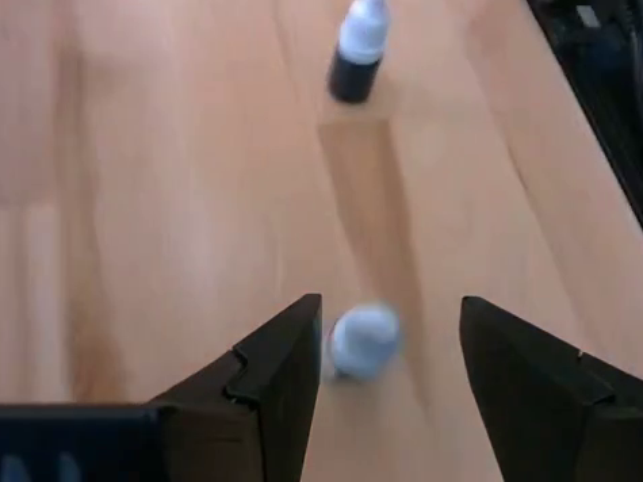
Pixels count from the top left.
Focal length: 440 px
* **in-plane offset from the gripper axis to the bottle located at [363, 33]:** left by 0.9 centimetres / up by 7.2 centimetres
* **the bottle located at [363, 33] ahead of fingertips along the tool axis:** 7.0 centimetres
